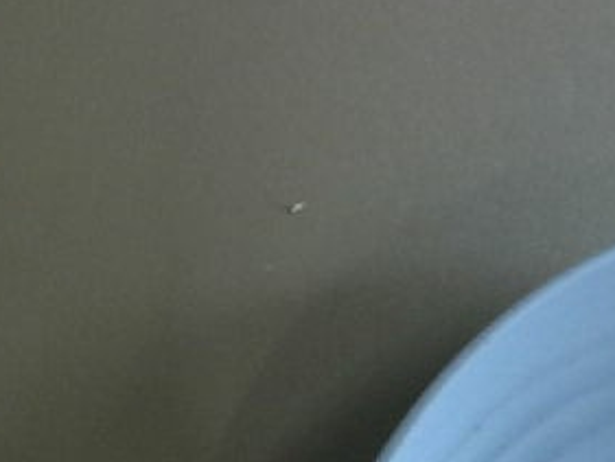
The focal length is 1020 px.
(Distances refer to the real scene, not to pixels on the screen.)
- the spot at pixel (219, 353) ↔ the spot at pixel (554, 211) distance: 3 in
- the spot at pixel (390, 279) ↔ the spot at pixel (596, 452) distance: 2 in
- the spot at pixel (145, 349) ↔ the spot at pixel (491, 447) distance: 3 in
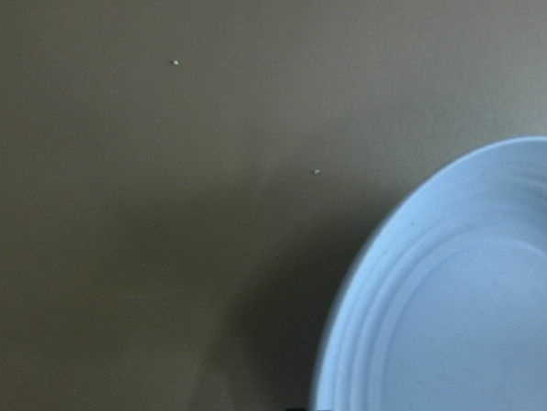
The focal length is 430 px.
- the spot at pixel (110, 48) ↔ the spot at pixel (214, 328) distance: 5 in
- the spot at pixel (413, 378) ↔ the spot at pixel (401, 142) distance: 4 in
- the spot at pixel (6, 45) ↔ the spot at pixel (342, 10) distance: 6 in
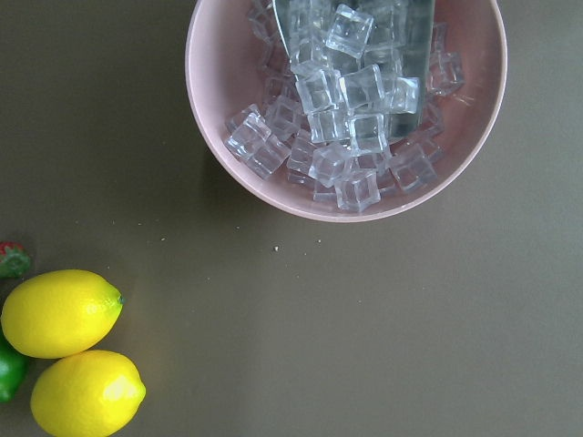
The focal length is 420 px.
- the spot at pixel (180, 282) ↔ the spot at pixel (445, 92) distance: 10 in
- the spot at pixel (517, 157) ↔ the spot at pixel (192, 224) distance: 11 in
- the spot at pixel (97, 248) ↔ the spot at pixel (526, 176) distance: 14 in
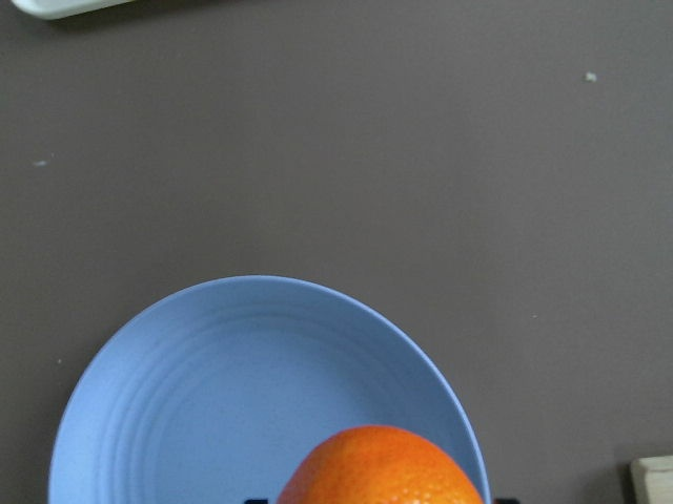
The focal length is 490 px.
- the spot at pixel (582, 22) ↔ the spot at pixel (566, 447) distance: 9 in
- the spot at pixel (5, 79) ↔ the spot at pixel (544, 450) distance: 16 in
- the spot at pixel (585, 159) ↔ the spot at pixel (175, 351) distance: 10 in
